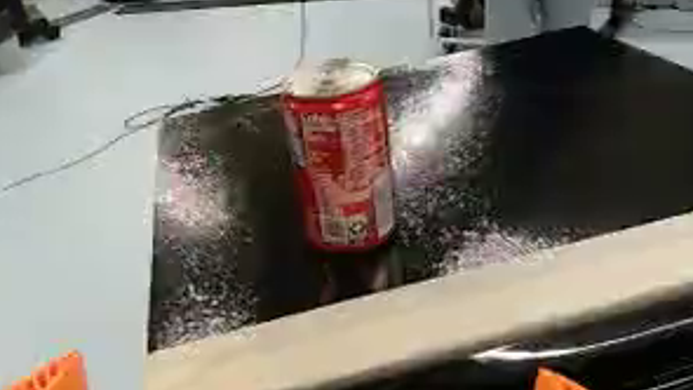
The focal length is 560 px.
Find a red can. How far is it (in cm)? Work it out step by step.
Location: (332, 97)
Opposite edges: (297, 163), (388, 148)
Size in pixels = √((388 − 297)² + (163 − 148)²) = 92 px
Actual size ≈ 5.3 cm
Depth = focal length × actual size / size in pixels = 560 × 5.3 / 92 = 32.3 cm
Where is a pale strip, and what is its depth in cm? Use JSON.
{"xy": [243, 372], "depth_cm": 28.1}
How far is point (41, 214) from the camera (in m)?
2.156
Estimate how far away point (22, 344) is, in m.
1.558
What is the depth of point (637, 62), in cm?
51.3
